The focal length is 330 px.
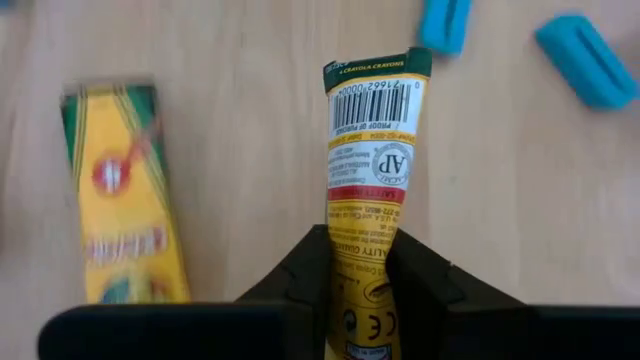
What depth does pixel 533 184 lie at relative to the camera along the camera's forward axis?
16.9cm

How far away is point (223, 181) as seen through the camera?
14.7 centimetres

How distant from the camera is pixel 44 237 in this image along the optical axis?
0.134 meters

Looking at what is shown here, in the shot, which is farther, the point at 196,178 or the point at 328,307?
the point at 196,178

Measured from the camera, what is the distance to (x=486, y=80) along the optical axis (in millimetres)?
173

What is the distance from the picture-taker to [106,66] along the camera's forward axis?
0.478 ft

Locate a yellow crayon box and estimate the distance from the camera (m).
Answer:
(369, 180), 0.083 m

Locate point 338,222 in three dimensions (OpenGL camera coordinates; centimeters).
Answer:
(0.4, -1.1, -8.7)

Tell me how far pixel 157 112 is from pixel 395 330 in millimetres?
125

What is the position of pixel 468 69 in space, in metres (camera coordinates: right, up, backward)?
(0.078, 0.059, -0.173)

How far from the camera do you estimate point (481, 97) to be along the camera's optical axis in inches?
6.76

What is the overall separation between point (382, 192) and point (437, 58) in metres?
0.121

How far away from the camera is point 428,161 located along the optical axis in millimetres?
163

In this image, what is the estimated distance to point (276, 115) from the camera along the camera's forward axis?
155 millimetres

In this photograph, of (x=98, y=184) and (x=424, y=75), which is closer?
(x=424, y=75)

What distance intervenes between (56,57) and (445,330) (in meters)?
0.184

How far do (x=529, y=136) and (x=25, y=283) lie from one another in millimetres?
245

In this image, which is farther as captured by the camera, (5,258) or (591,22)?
(591,22)
